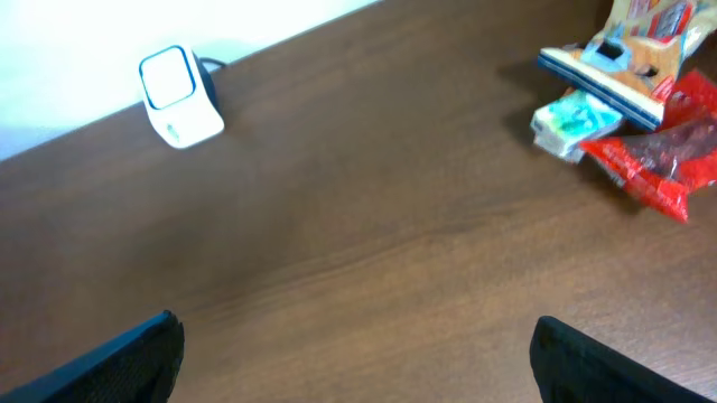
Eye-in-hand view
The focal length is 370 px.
Please say whether the packet near x=661, y=166 lies to the right of the robot's hand.
yes
If the gripper moves 0.5 m in the direction it points, is it still short of the packet near x=661, y=166, or not?
no
